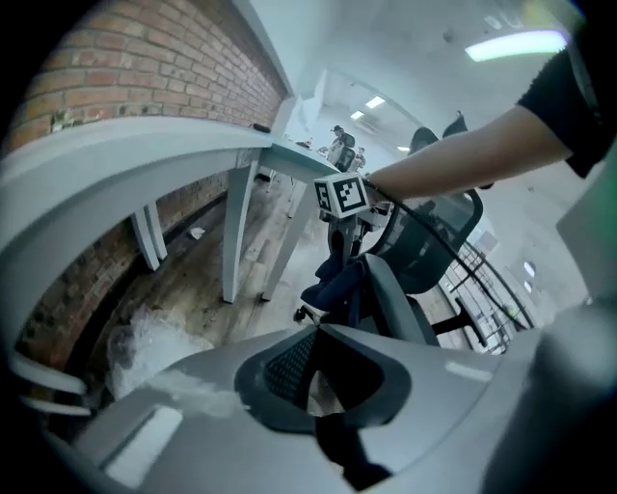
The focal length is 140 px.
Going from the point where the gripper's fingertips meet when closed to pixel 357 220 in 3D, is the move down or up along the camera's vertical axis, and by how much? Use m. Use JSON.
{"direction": "up", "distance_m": 0.118}

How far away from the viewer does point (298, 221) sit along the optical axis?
1.608ft

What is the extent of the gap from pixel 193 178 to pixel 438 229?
26.98 inches

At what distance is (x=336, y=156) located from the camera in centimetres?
182.8

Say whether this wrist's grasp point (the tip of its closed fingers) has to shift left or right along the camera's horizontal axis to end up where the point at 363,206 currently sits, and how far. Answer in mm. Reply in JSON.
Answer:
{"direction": "right", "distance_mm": 81}

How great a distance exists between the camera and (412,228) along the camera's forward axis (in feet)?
1.44

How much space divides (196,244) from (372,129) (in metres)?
5.86

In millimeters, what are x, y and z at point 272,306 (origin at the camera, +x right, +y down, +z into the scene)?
(-238, 300, 804)

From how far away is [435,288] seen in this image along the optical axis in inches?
81.06

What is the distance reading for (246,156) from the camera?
10.39 inches

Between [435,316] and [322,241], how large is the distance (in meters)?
1.75

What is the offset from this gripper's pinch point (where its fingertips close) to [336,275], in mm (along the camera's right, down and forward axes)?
(40, -11, 181)

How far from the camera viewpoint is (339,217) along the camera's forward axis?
0.773 ft

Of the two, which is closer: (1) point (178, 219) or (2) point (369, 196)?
(2) point (369, 196)

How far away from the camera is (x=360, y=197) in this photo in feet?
0.78

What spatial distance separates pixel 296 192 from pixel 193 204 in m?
1.74

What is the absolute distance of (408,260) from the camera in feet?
1.64

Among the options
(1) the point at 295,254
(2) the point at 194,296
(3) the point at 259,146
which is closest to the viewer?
(3) the point at 259,146

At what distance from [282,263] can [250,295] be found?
0.35 metres

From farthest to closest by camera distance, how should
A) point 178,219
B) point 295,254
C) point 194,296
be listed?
point 295,254 → point 178,219 → point 194,296

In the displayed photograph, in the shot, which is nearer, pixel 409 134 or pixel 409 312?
pixel 409 312

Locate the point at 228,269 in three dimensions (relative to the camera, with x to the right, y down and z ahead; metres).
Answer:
(-0.340, 0.059, 0.531)

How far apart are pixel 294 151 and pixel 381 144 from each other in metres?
5.71

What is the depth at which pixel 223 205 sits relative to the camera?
125.7 cm

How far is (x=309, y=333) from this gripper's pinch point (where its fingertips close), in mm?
18

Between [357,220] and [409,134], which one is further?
[409,134]

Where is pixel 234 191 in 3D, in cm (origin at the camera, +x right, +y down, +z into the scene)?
(-20.8, -16.7, 34.1)
